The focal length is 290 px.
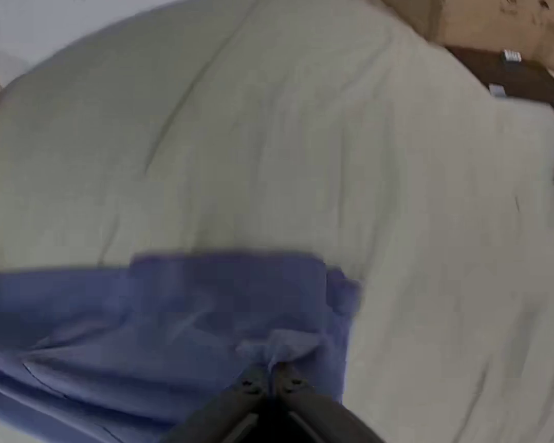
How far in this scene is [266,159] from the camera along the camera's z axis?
0.27 m

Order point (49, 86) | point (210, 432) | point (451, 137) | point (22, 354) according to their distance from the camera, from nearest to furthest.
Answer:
point (210, 432) → point (22, 354) → point (451, 137) → point (49, 86)

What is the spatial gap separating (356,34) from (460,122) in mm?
242

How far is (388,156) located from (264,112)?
14.1cm

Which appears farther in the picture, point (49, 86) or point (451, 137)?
point (49, 86)

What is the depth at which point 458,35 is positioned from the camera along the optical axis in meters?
0.38

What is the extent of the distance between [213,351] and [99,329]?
0.10 metres

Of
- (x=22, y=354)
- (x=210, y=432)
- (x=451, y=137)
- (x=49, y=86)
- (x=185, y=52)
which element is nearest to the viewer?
(x=210, y=432)

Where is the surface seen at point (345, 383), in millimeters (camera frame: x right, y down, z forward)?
(45, 103, 166)

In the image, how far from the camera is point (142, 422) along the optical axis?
0.16 metres

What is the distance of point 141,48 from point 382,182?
0.54 metres

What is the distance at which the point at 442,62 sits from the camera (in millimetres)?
357

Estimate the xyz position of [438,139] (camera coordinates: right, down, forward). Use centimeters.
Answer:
(16.8, -8.8, 27.0)

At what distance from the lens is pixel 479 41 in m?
0.38

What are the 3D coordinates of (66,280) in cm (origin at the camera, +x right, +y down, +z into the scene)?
(-20.4, 5.3, 23.1)

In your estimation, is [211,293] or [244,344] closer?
[244,344]

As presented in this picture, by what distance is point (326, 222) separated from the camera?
0.23 m

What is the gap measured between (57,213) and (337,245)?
1.000 ft

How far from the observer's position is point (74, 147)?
1.110 ft

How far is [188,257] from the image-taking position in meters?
0.23

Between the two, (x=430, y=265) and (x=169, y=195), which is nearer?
(x=430, y=265)

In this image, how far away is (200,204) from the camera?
0.832 feet

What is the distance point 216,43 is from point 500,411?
585 millimetres
